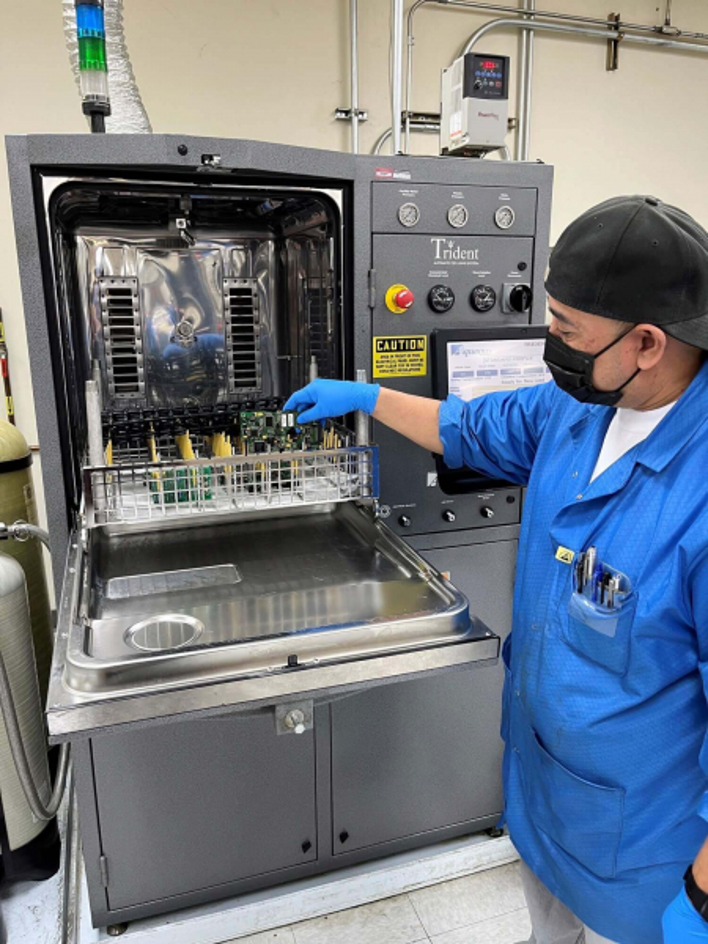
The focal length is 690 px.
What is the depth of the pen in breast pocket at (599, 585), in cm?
103.3
